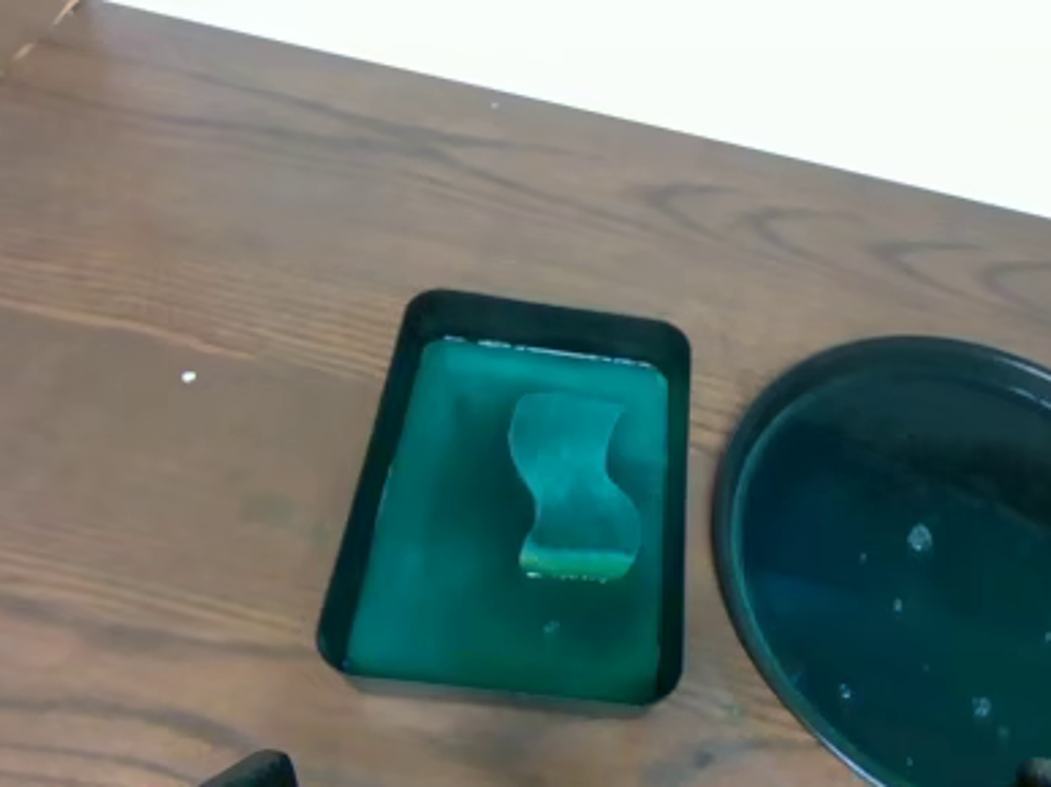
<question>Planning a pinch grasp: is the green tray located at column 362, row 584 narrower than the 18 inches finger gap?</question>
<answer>Yes</answer>
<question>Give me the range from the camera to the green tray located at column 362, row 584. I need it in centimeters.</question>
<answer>Approximately 49.4 centimeters.</answer>
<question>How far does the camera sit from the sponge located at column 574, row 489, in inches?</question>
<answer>The camera is 20.6 inches from the sponge located at column 574, row 489.</answer>
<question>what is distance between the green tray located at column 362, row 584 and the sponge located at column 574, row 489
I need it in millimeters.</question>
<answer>Roughly 131 millimeters in a straight line.</answer>
